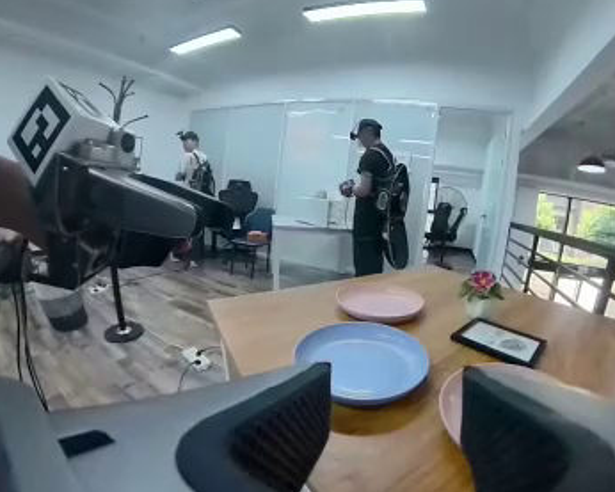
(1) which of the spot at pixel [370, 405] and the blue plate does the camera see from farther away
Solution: I think the blue plate.
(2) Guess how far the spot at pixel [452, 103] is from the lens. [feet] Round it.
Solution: 8 ft from the camera.
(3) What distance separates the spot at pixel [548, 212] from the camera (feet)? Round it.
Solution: Estimated at 13 ft.
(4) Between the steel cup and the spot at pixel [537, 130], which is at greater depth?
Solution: I don't see a steel cup.
